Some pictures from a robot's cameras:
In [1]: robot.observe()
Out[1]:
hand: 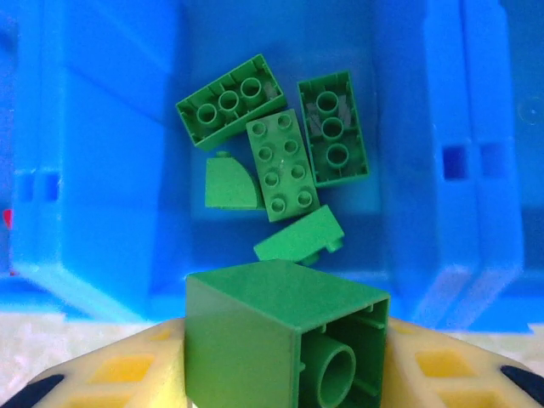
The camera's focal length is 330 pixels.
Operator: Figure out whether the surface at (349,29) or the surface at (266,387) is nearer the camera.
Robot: surface at (266,387)
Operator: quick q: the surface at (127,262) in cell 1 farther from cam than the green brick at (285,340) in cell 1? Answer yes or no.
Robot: Yes.
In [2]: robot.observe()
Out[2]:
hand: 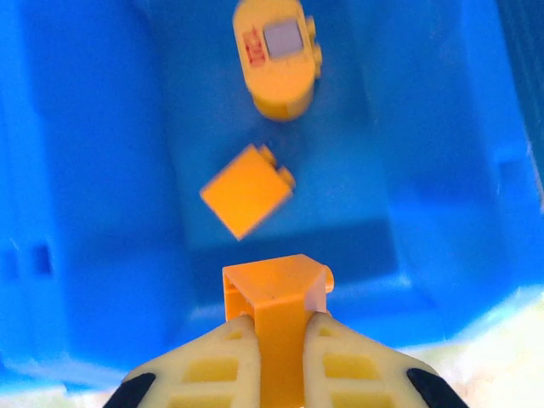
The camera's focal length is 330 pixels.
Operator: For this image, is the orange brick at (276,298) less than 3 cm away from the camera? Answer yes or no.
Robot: No.
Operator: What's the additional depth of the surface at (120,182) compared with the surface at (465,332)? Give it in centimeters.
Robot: 2.4
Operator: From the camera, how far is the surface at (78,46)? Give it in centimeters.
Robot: 13.5
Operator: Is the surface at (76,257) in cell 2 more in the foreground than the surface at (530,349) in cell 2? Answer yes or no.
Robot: Yes.
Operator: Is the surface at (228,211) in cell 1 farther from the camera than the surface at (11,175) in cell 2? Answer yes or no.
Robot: Yes.
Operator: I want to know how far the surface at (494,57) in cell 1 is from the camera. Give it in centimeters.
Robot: 9.9
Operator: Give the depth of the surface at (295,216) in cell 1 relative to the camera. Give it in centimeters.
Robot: 20.5
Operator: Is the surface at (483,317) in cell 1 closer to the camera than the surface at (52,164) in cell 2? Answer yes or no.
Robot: No.
